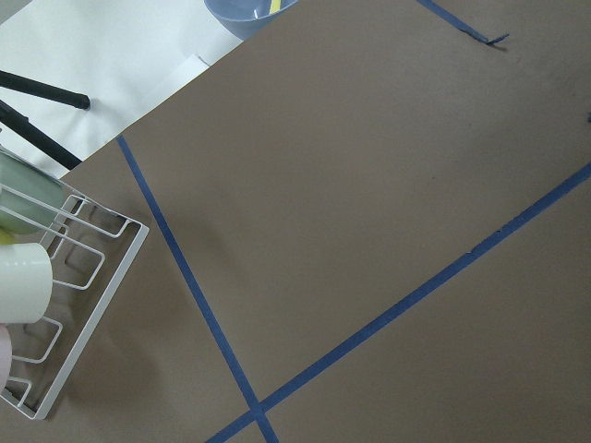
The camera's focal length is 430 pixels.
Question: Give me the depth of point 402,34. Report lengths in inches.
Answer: ~19.4 in.

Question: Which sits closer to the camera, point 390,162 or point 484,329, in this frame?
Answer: Point 484,329.

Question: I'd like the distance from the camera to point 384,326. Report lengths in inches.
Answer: ~14.8 in.

